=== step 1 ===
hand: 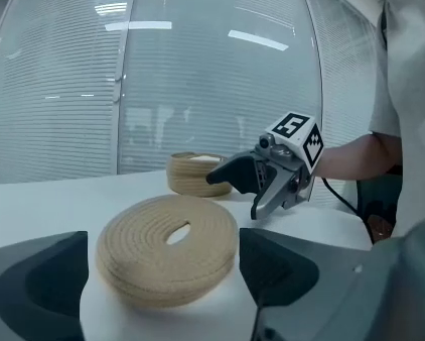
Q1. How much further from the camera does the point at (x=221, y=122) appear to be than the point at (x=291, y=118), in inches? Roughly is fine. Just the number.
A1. 16

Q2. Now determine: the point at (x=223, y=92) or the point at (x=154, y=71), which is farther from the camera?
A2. point at (x=223, y=92)

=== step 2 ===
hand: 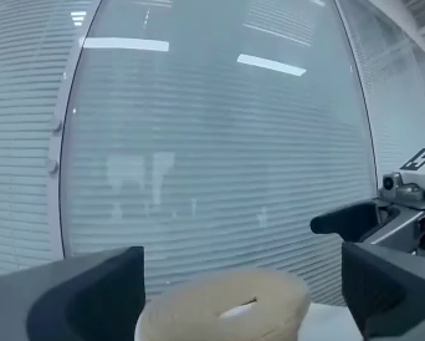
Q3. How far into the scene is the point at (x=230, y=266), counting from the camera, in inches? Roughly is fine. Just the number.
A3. 19

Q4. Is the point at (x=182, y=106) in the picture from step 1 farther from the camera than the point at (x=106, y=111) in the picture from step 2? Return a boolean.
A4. true

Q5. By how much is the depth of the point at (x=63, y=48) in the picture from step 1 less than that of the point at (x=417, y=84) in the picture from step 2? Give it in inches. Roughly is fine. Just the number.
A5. 18

